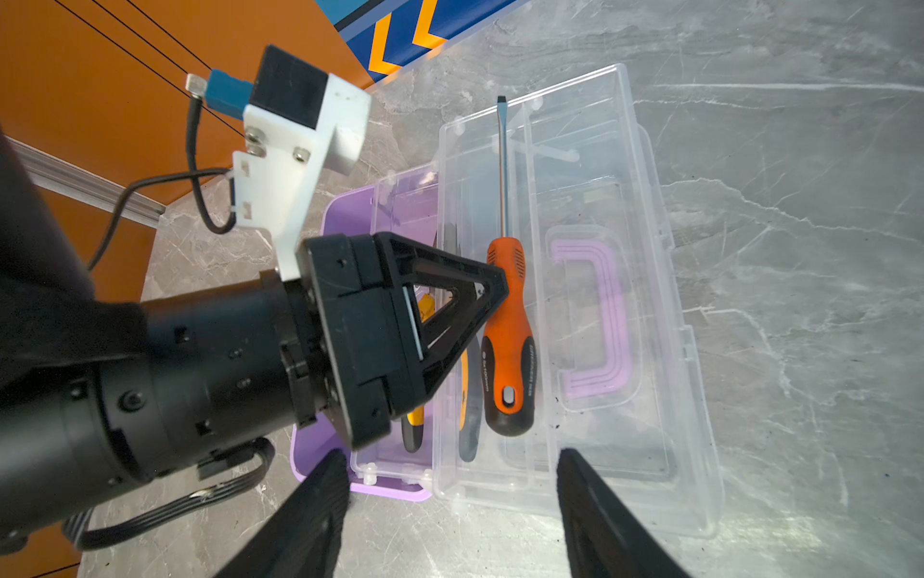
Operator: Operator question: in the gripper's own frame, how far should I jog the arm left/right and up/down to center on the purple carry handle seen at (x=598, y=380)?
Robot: Right by 125 millimeters, then down by 104 millimeters
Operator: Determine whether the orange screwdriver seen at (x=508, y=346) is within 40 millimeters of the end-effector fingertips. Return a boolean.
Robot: False
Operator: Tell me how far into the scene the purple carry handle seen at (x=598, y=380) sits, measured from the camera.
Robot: 270 millimeters
